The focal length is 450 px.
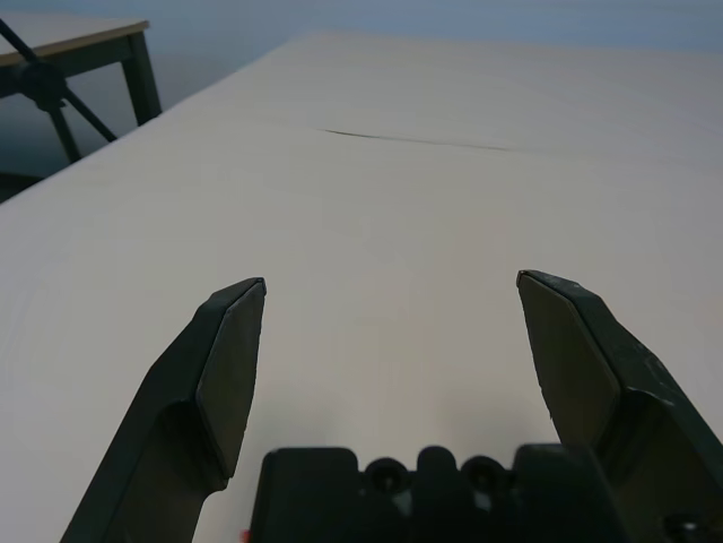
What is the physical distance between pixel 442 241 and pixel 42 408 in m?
0.217

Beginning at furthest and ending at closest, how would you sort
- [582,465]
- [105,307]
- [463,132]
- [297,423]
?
[463,132] > [105,307] > [297,423] > [582,465]

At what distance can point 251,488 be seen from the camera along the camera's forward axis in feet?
0.488

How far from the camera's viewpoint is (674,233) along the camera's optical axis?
0.295 m

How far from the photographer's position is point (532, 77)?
0.627m

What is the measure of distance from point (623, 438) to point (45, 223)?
12.77 inches

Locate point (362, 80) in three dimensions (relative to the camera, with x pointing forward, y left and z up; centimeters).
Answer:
(59.4, -0.1, 25.8)

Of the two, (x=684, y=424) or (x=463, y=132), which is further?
(x=463, y=132)

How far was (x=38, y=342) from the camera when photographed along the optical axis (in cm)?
19.7

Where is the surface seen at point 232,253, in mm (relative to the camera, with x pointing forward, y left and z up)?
(260, 75, 12)

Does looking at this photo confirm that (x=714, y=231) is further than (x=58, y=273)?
Yes

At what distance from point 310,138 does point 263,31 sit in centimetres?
85.6

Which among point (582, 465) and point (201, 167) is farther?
point (201, 167)

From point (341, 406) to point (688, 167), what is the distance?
38.7 cm

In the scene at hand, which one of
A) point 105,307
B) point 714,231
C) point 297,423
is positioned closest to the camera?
point 297,423

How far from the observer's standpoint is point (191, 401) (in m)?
0.076

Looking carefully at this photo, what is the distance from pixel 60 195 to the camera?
0.313 metres

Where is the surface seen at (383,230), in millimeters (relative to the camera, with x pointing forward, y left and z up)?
(287, -14, 28)

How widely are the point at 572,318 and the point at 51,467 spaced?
17.0cm

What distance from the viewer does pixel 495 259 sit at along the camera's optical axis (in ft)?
0.869

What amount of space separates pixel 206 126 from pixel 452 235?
0.290 meters

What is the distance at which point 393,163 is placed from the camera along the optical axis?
0.378 meters

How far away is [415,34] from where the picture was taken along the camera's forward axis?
888mm
